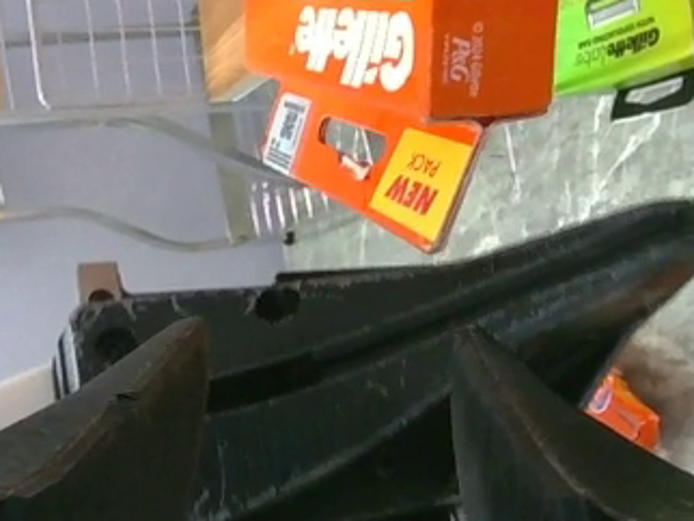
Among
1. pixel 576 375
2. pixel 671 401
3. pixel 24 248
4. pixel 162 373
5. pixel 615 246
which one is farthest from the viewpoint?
pixel 24 248

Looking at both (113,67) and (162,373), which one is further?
(113,67)

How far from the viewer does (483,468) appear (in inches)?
4.22

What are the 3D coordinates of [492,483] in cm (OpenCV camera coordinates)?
(1.7, 2.6, 10.0)

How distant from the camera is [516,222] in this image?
0.595m

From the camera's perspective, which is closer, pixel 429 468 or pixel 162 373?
pixel 162 373

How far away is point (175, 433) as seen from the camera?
12.1 cm

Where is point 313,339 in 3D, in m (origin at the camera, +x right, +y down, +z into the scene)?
(-0.007, 0.015, 0.167)

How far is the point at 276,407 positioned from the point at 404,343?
0.089ft

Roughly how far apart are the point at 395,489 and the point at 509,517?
91 mm

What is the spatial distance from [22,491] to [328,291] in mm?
98

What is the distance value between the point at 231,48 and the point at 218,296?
0.174 m

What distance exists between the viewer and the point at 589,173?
1.696 feet

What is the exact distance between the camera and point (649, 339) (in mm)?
492

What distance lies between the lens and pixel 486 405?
0.105 metres

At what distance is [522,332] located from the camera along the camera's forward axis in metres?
0.152

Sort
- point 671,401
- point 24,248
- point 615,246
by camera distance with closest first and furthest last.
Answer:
1. point 615,246
2. point 671,401
3. point 24,248

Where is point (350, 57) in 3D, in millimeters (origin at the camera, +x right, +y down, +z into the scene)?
(1, -39, 163)

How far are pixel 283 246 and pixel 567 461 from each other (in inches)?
38.54

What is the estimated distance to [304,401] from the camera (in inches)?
6.34

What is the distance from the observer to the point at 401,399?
157 millimetres

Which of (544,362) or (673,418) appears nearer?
(544,362)

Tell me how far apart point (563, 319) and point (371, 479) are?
0.054m
